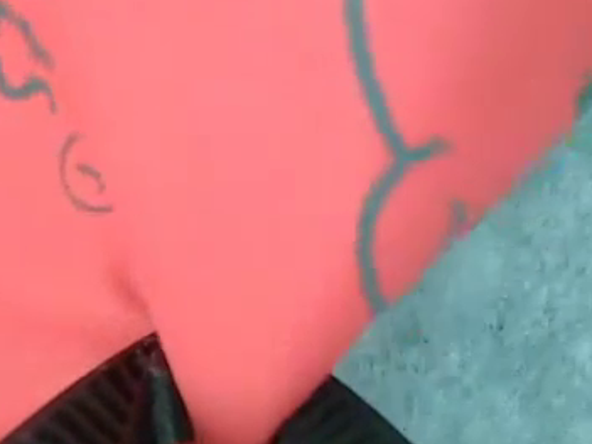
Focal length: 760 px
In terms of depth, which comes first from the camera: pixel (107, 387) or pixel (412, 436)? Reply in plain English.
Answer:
Looking at pixel (107, 387) and pixel (412, 436), the camera sits closer to pixel (107, 387).
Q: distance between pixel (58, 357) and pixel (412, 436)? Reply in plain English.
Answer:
From pixel (58, 357) to pixel (412, 436) it is 3.3 inches.
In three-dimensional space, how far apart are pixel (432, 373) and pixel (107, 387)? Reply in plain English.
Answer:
Going straight from pixel (432, 373) to pixel (107, 387) covers 3.4 inches.
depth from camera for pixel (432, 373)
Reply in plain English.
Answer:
The image puts pixel (432, 373) at a depth of 6.8 inches.
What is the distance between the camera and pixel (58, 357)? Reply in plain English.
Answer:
From the viewpoint of this photo, pixel (58, 357) is 5.3 inches away.
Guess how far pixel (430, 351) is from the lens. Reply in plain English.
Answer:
Pixel (430, 351) sits 6.7 inches from the camera.
